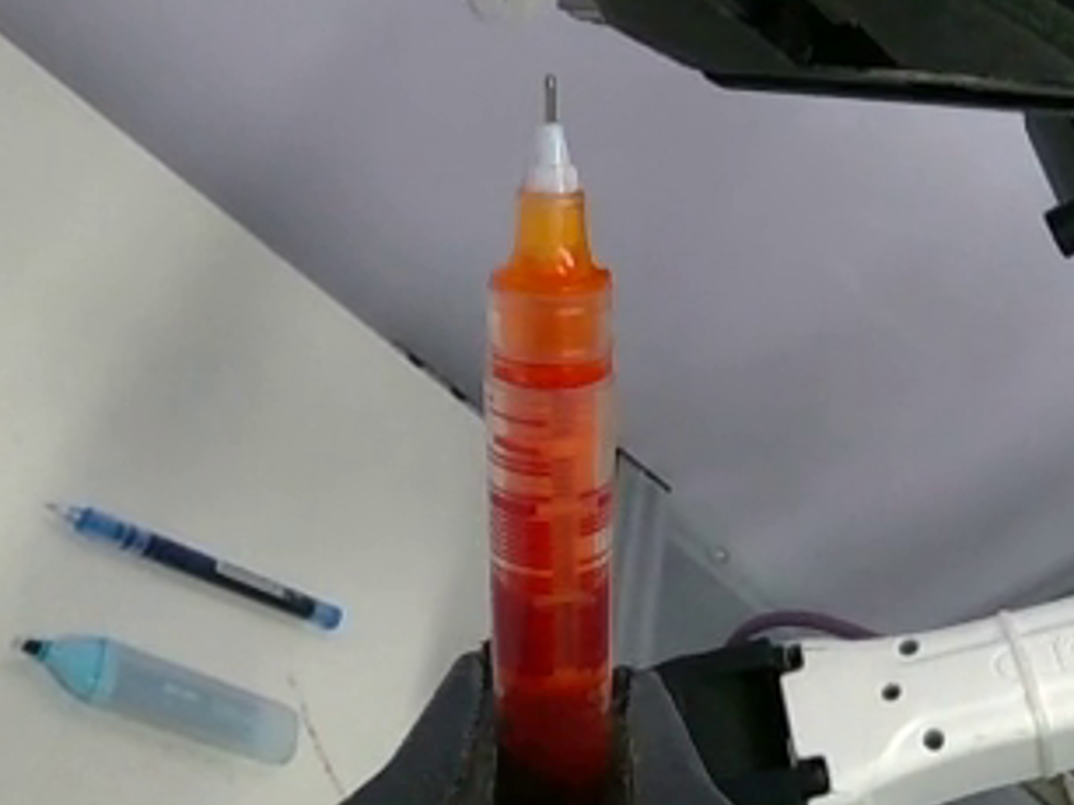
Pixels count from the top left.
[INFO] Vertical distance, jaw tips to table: 310 mm
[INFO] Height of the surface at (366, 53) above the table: 87 mm
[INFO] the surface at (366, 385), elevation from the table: 0 mm
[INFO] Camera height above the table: 402 mm
